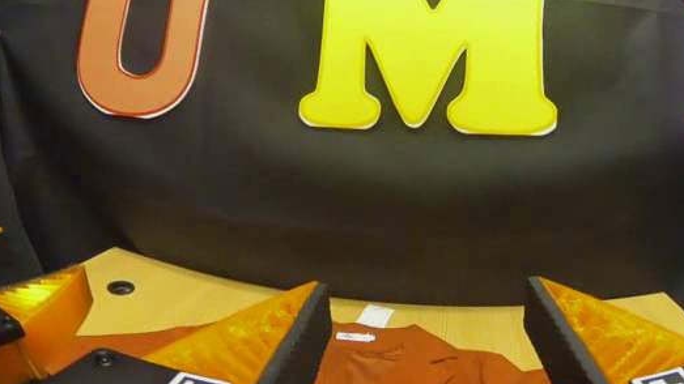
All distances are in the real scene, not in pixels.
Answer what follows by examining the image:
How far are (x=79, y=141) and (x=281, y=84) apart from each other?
0.456 metres

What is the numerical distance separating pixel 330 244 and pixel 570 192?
1.234 feet

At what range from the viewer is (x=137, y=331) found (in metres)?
0.578

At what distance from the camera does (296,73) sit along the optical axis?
0.572m

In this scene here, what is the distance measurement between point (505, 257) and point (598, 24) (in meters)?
0.429

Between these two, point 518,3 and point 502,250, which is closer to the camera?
point 518,3

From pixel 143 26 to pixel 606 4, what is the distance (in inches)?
28.90

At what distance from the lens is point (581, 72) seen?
0.475 m

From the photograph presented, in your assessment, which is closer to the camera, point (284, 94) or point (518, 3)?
point (518, 3)

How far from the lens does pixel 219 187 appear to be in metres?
0.660

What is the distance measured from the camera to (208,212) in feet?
2.257

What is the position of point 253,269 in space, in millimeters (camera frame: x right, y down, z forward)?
(-165, 165, 753)

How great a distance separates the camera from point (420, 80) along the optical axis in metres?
0.526

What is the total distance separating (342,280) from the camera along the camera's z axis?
2.348 feet

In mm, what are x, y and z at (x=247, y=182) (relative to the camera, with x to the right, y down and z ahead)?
(-146, -13, 642)

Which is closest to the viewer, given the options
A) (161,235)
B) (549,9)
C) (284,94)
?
(549,9)

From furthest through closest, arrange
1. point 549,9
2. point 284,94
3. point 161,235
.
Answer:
point 161,235 > point 284,94 > point 549,9

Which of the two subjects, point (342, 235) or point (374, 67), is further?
point (342, 235)

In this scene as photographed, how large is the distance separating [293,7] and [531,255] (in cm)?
56.5

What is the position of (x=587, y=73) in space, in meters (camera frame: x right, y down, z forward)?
(0.330, -0.171, 0.474)

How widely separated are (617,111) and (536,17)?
0.192 meters

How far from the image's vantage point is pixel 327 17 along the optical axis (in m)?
0.534

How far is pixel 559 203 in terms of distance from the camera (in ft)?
1.810
